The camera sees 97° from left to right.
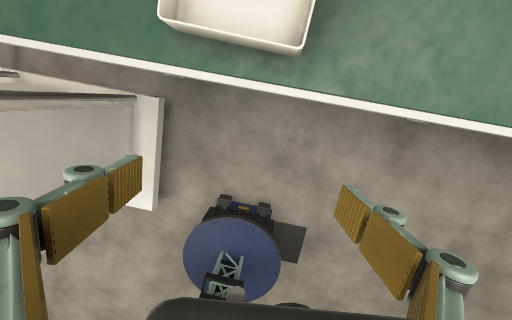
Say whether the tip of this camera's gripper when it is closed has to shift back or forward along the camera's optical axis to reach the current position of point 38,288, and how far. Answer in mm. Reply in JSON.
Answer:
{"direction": "back", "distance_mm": 137}

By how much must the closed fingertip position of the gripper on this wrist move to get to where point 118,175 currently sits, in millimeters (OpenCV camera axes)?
(-85, -14, -46)

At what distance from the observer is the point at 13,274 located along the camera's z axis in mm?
70

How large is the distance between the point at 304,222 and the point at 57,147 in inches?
45.67

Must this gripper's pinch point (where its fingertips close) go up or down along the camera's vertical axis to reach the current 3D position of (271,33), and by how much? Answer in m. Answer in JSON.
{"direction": "up", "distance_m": 0.196}

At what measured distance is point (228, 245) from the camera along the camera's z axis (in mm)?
1090

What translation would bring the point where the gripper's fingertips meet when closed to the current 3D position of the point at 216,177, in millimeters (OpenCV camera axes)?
(-214, 75, 1084)

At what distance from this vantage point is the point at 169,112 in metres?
1.218

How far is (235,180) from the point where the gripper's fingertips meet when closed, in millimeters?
1086

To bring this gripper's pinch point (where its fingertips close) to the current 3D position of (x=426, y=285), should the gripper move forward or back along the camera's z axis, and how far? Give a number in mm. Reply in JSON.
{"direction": "back", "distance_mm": 105}

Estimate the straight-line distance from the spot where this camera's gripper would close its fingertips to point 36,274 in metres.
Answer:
0.145

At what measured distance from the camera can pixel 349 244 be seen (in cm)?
131.2

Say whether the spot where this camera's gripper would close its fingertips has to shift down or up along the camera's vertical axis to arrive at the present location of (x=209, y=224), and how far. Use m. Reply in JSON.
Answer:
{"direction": "down", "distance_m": 0.282}

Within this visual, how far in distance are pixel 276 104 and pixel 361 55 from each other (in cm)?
86.2

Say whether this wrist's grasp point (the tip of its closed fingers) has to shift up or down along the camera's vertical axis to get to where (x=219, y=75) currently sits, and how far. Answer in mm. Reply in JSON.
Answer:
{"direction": "up", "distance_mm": 148}

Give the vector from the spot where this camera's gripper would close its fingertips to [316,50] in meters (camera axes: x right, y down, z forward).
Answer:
(0.094, -0.174, 0.104)

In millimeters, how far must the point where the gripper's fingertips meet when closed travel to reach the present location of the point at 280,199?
1108

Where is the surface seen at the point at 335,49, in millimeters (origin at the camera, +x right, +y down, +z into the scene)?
(108, -150, 305)

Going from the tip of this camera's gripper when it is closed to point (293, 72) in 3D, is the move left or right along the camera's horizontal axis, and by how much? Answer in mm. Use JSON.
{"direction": "right", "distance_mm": 64}

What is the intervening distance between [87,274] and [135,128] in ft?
3.931
